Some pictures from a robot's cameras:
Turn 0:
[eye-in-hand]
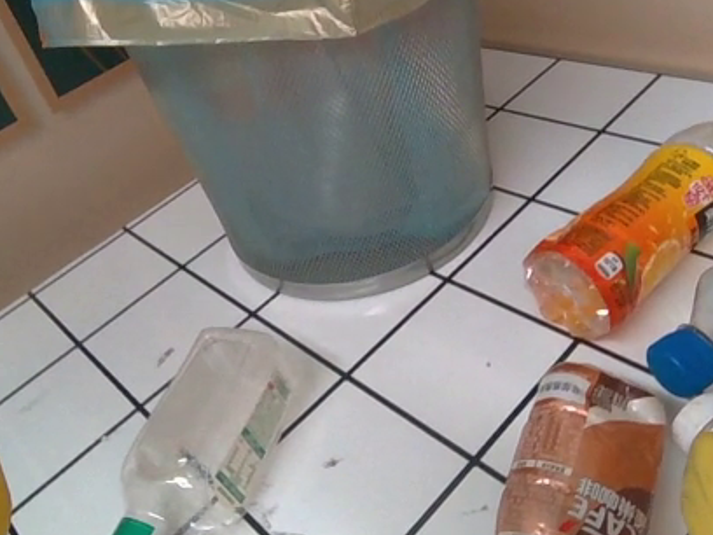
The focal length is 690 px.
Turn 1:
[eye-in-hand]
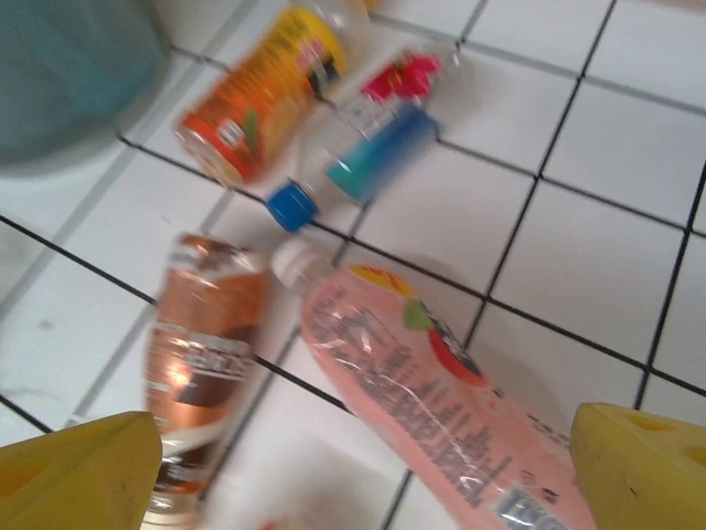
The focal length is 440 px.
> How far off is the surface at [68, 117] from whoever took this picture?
31 centimeters
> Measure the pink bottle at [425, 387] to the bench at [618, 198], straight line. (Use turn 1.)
20 centimeters
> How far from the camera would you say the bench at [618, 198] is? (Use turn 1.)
30 centimeters
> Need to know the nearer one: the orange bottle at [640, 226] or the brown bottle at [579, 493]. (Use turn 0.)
the brown bottle
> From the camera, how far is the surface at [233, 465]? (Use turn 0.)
36 centimeters
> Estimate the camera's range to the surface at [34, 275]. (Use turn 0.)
67 centimeters
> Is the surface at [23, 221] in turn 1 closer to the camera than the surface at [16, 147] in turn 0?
yes
